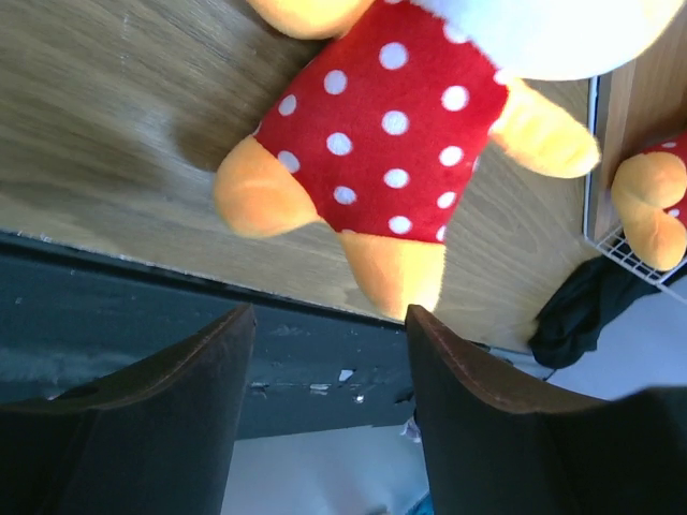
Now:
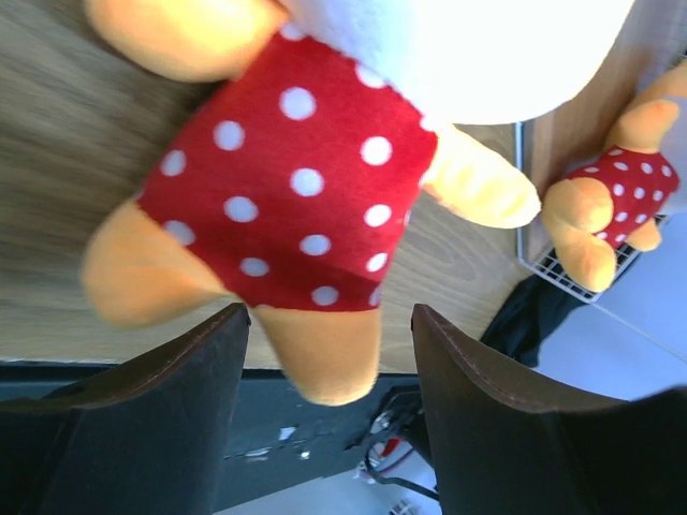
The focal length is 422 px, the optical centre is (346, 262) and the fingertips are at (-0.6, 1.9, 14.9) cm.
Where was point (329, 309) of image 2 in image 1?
[403, 237]
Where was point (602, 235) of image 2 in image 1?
[674, 212]
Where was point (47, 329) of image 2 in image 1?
[173, 242]
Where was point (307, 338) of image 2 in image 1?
[382, 260]
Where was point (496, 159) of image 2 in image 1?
[560, 113]
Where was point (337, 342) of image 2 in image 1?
[407, 266]
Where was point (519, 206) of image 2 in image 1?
[579, 157]
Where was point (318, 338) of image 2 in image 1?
[391, 260]
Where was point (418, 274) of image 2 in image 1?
[479, 238]
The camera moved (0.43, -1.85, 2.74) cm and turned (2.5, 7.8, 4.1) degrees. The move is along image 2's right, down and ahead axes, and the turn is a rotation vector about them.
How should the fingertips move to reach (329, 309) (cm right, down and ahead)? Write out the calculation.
In image 1: (403, 237)
Lens distortion: small
Without the rotation = (403, 237) rotated by (-2.5, -7.8, -4.1) degrees = (344, 254)
Shift in y = 254 - 309 = -55 px
Pixels from centre = 254 - 262 = -8 px
Depth = (focal length * move down - pixels from centre * move ahead) / shift = (422 * (-1.85) - (-8) * 2.74) / (-55) = (-780.7 - (-21.92)) / (-55) = -758.78 / (-55) = 13.8 cm
Right of the camera = (x - centre x) * depth / focal length = (329 - 346) * 13.8 / 422 = -0.6 cm
Down from the camera = (y - centre y) * depth / focal length = (309 - 262) * 13.8 / 422 = 1.5 cm
Offset = (right, down, depth) - fingertips = (-0.6, 1.5, 13.8) - (-0.6, 1.9, 14.9) = (0.0, -0.4, -1.1) cm
Between the fingers? maybe
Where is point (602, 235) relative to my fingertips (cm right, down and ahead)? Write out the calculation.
In image 1: (674, 212)
Lens distortion: small
Without the rotation = (674, 212) rotated by (-2.5, -7.8, -4.1) degrees = (586, 215)
Shift in y = 215 - 235 = -20 px
Pixels from centre = 215 - 262 = -47 px
Depth = (focal length * move down - pixels from centre * move ahead) / shift = (422 * (-1.85) - (-47) * 2.74) / (-20) = (-780.7 - (-128.78)) / (-20) = -651.92 / (-20) = 32.6 cm
Right of the camera: about 20.1 cm
Down from the camera: about -2.1 cm
Offset = (right, down, depth) - fingertips = (20.1, -2.1, 32.6) - (-0.6, 1.9, 14.9) = (20.7, -4.0, 17.7) cm
Between the fingers? no
